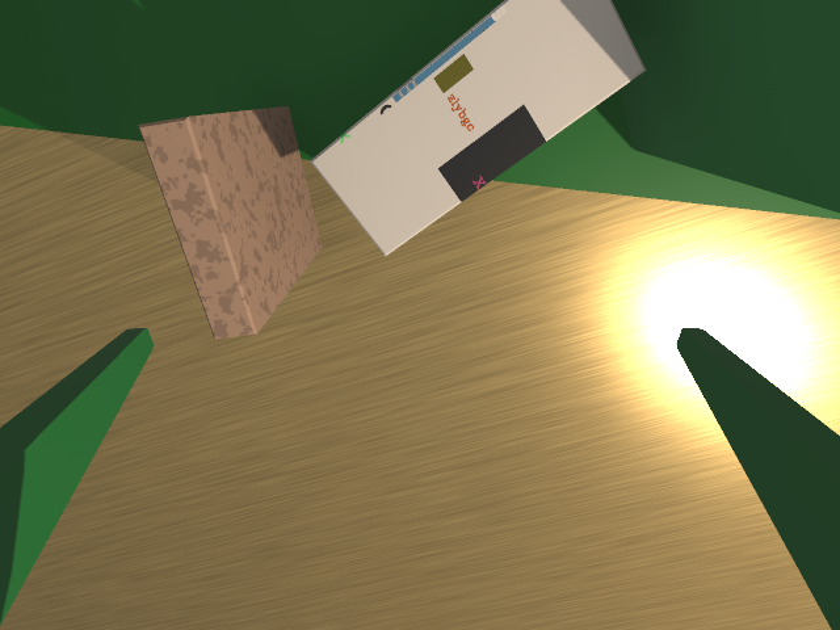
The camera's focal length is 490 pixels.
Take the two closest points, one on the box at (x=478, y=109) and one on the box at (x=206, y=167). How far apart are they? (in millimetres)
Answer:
23
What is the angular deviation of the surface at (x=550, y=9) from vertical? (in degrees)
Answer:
90
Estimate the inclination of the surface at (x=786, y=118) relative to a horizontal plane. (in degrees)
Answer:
90
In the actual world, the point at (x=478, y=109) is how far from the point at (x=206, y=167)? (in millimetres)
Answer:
85
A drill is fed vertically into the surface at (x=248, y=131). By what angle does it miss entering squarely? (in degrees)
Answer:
90
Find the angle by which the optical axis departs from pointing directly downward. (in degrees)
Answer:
25
